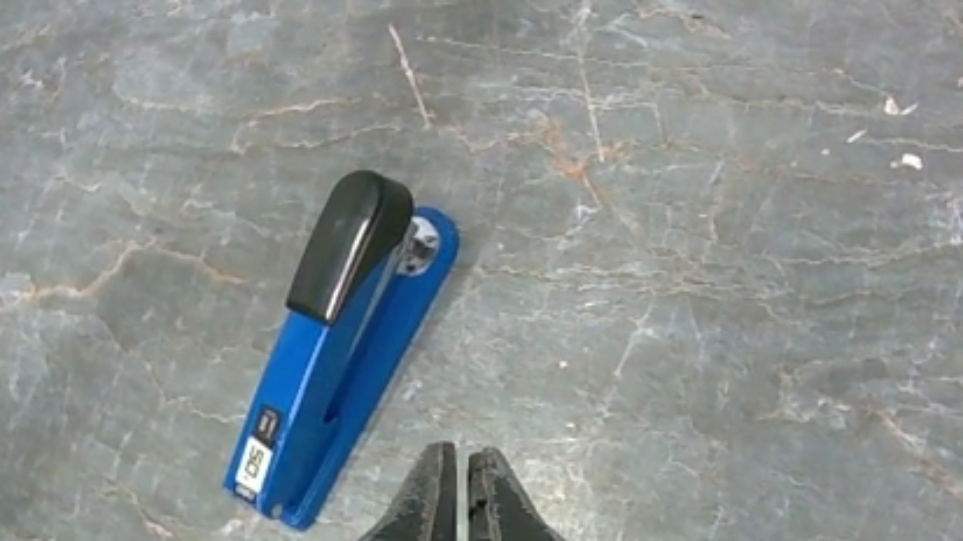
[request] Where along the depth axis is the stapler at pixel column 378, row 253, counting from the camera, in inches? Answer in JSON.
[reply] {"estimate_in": 14.5}
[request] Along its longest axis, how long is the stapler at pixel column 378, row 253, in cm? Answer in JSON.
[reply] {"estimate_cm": 14.1}
